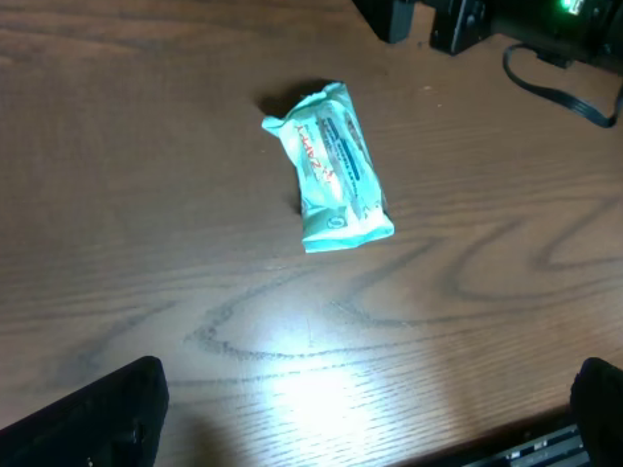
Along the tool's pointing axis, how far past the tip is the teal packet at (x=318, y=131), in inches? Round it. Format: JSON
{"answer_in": 9}
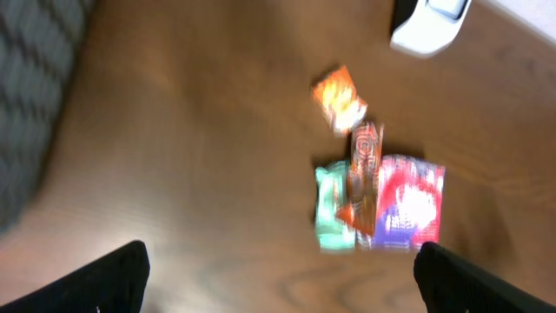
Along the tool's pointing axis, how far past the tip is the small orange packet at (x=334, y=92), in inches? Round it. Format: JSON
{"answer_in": 12}
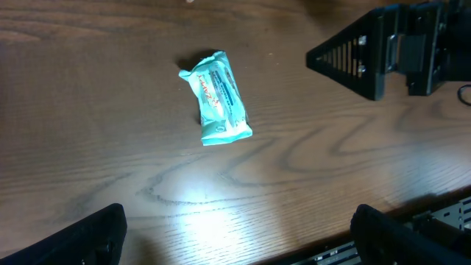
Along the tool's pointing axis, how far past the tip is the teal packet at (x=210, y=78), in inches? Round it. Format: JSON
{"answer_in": 9}
